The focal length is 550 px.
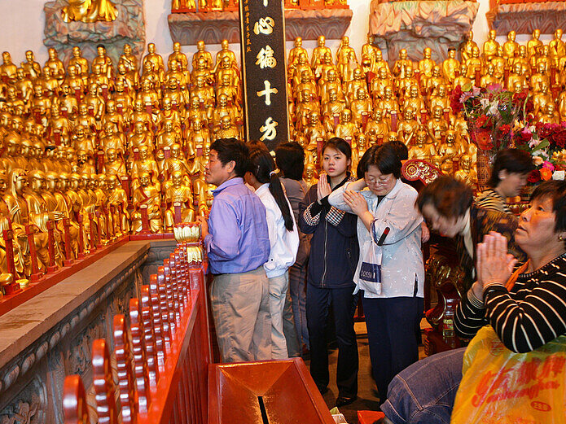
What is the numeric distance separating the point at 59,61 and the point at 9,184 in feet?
15.5

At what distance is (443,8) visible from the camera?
7.24m

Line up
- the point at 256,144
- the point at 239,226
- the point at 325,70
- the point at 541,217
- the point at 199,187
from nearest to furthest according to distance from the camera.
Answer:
the point at 541,217 → the point at 239,226 → the point at 256,144 → the point at 199,187 → the point at 325,70

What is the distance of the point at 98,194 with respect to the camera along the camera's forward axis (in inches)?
160

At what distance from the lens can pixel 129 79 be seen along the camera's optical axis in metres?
6.69

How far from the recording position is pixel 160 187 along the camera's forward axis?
559cm

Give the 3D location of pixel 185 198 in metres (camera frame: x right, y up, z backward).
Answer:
(-0.94, 0.13, -5.19)

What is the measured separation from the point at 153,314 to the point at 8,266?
57.5 inches

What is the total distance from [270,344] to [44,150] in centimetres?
370

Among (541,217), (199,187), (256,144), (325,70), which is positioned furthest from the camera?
(325,70)

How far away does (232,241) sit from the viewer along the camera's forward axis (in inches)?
91.2

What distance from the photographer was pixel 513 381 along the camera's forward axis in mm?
1280

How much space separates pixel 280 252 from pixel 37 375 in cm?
128

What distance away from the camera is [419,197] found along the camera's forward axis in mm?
1762

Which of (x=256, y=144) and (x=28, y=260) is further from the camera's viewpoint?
(x=256, y=144)

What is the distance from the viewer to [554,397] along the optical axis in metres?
1.23

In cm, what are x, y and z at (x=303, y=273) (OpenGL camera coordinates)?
(13, -40, -347)

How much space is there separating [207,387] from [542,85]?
6766 millimetres

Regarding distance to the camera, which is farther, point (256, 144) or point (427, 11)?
point (427, 11)

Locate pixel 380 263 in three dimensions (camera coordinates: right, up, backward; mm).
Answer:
(425, -226, -2398)

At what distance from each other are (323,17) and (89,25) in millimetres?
3003

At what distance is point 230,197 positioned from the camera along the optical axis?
2323mm

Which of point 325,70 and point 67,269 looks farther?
point 325,70
